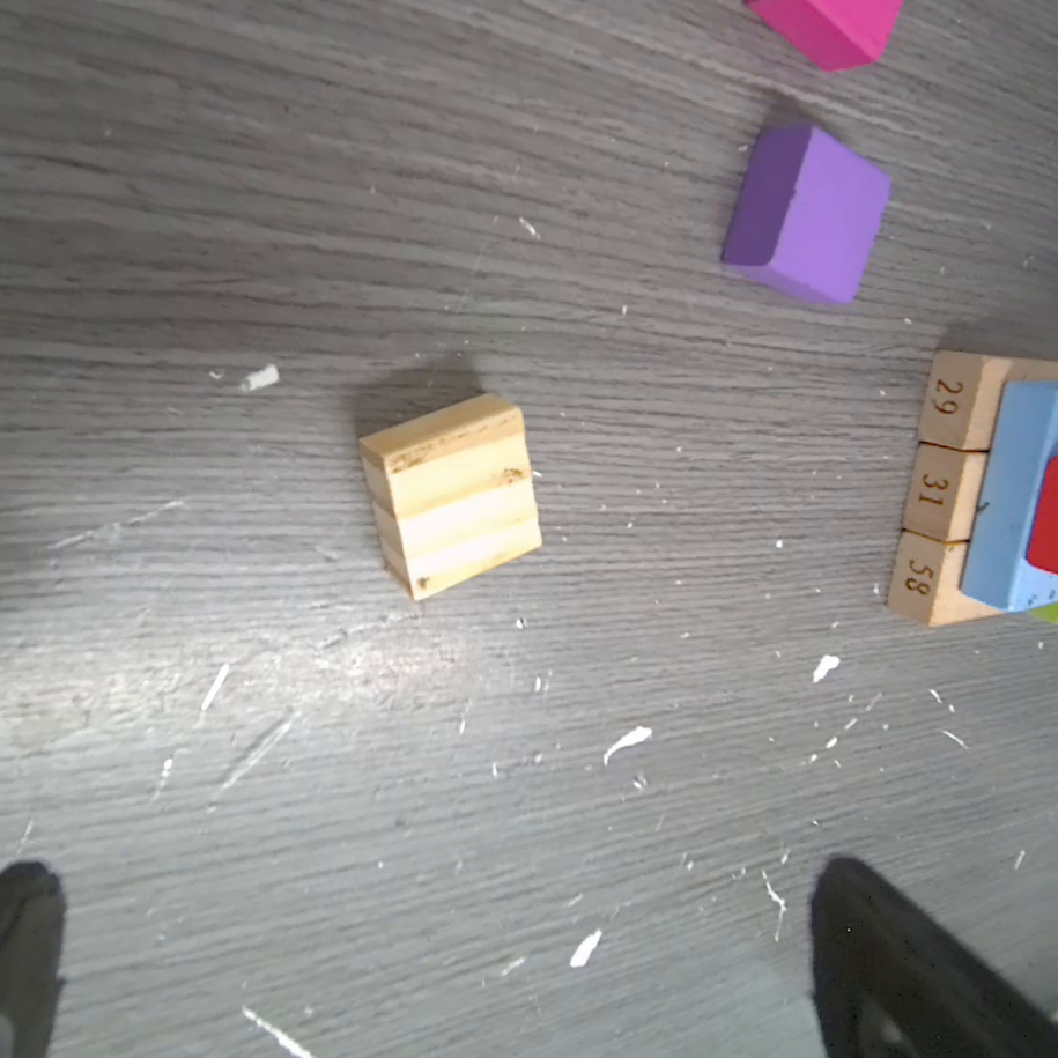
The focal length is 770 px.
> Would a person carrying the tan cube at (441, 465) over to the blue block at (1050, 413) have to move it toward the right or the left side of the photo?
right
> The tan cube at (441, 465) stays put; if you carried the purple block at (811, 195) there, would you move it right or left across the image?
left
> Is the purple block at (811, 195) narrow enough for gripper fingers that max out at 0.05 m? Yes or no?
yes
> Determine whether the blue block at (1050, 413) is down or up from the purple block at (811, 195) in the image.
down
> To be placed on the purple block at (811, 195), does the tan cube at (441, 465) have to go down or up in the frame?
up
